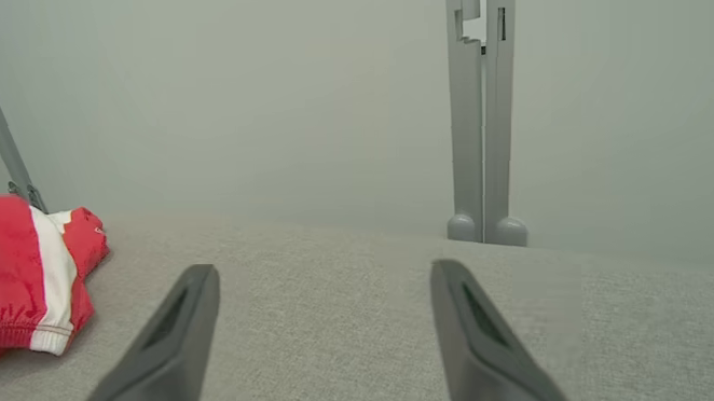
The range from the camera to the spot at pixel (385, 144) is 76 centimetres.
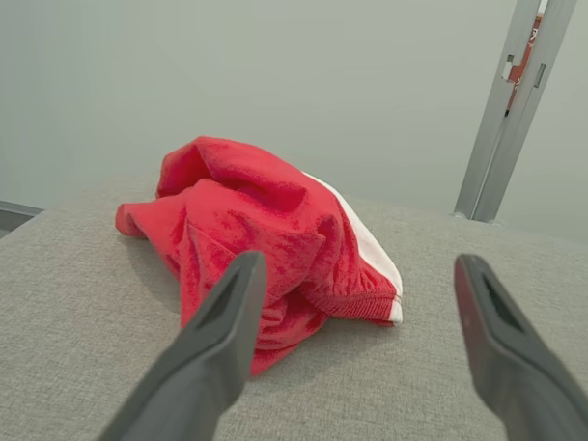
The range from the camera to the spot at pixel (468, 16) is 66 centimetres.
